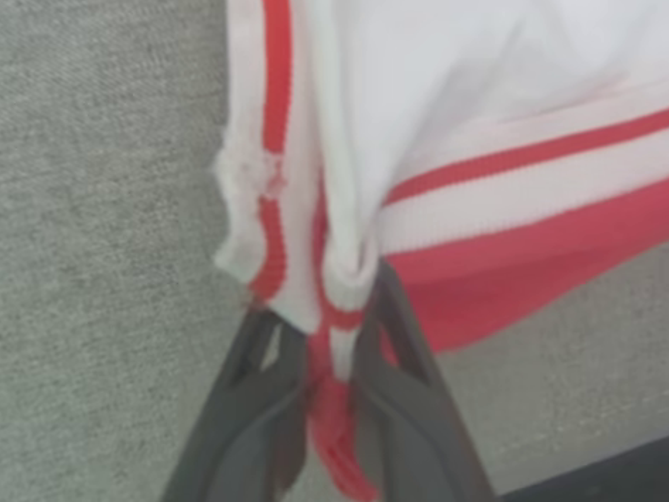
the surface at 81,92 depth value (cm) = 13.9
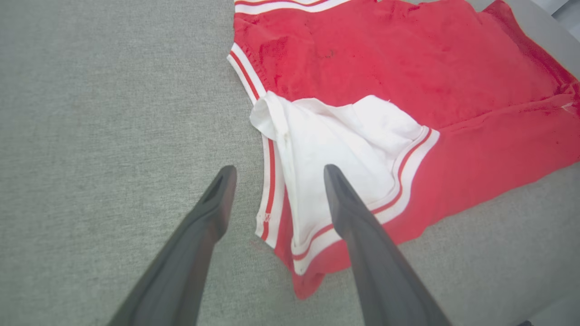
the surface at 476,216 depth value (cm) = 18.9
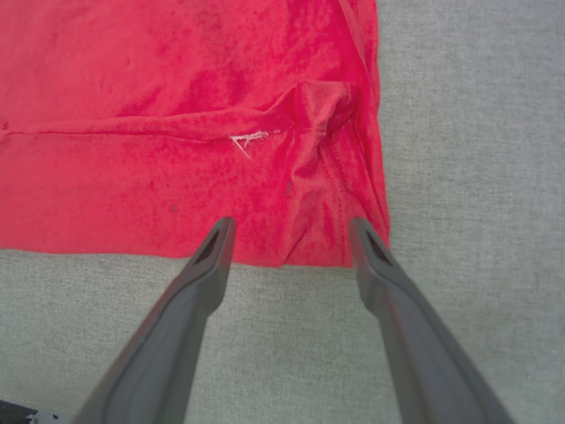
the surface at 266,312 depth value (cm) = 15.7
